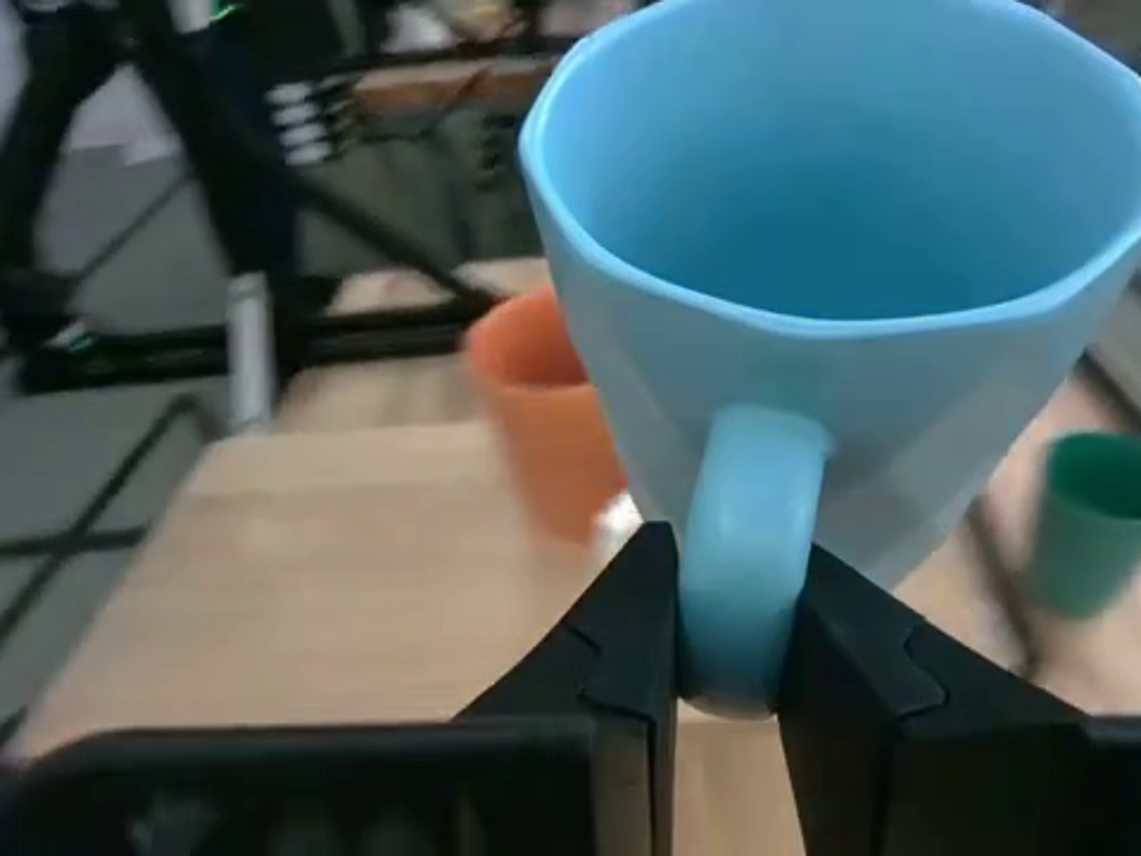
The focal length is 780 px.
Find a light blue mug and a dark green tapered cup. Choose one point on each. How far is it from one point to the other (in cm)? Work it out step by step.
Light blue mug: at (852, 181), depth ≈ 13.8 cm
Dark green tapered cup: at (1118, 495), depth ≈ 47.9 cm
Gap across the image ≈ 26.5 cm
Depth gap = 47.9 - 13.8 = 34.1 cm
Distance = √(gap across the image² + depth gap²) = √(26.5² + 34.1²) = 43.2 cm
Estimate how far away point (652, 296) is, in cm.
8.6
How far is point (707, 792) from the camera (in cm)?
41.9
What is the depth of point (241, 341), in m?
0.696
